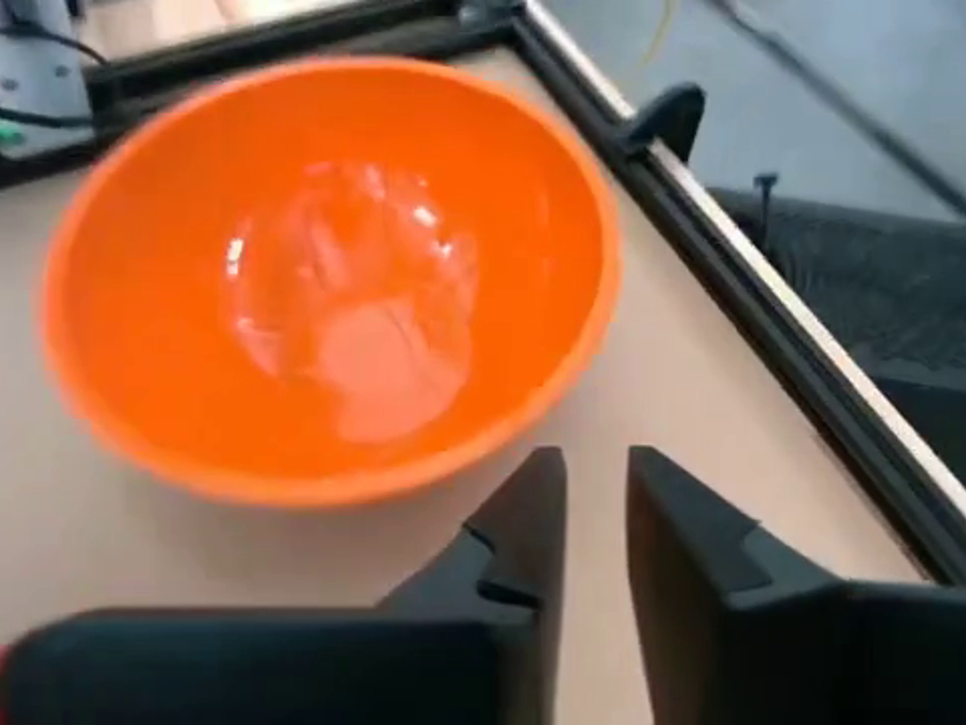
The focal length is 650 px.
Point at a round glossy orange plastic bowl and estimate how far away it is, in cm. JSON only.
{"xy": [335, 258], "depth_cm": 35.3}
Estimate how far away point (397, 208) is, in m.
0.352
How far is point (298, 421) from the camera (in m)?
0.316
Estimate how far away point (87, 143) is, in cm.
42.3
